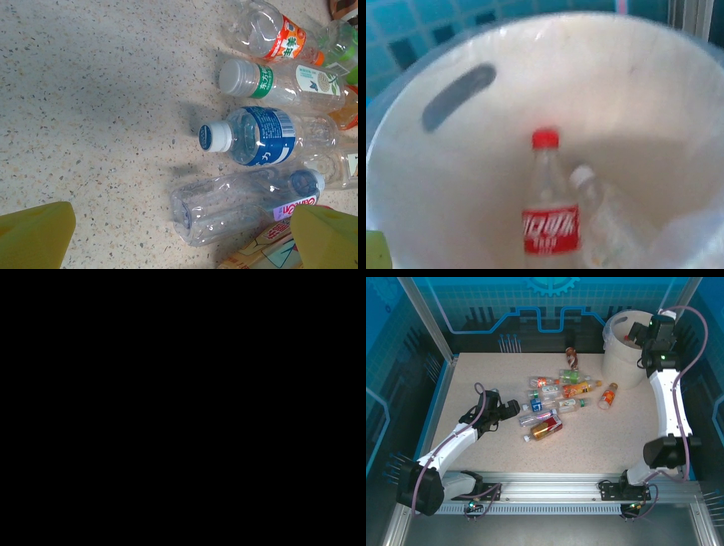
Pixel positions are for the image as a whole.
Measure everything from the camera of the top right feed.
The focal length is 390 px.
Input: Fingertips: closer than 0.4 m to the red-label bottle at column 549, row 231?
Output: Yes
